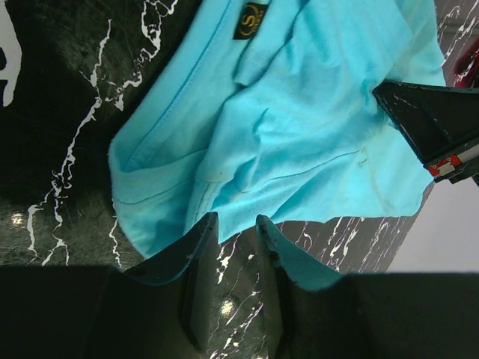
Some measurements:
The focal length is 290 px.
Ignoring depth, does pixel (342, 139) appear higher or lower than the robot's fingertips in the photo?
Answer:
In the photo, pixel (342, 139) appears higher than the robot's fingertips.
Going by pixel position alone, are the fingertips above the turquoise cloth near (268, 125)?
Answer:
No.
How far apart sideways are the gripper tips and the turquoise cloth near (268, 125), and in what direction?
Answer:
0.019 metres right.
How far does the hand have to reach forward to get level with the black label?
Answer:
Approx. 0.075 metres.
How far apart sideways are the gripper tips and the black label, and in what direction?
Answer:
Looks like 0.007 metres right.
